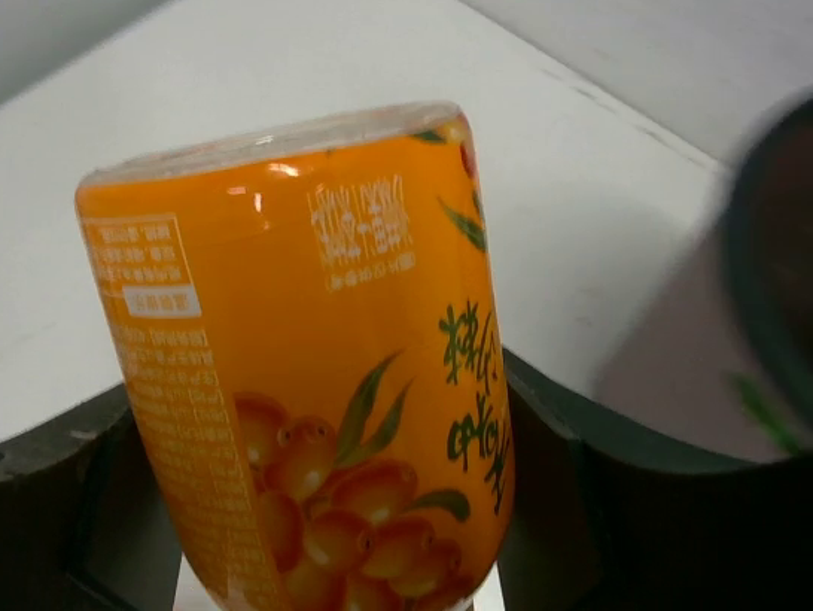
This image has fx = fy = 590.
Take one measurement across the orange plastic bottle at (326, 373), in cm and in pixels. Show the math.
Physical size ≈ 5.5 cm
Endpoints: (133, 406), (500, 345)
Size in pixels = √((500 − 133)² + (406 − 345)²) = 372 px
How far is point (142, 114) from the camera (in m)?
0.593
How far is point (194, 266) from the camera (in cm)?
7.2
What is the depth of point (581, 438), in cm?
7.9
